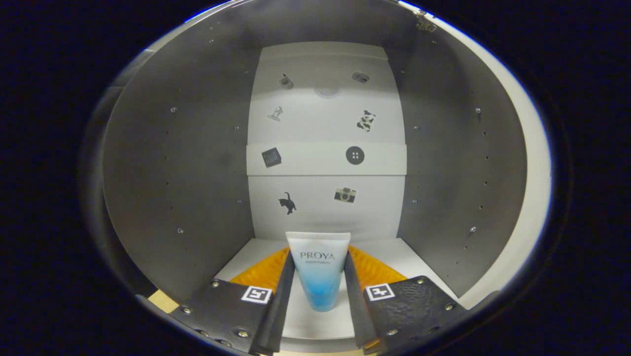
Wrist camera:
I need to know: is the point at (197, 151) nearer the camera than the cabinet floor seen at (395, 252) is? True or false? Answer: True
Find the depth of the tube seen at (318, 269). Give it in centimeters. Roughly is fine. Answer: 12 centimetres
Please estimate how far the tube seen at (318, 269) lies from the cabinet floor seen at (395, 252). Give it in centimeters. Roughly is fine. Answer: 21 centimetres
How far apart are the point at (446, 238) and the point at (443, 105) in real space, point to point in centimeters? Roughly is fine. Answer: 23 centimetres
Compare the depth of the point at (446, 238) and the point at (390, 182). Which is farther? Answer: The point at (390, 182)
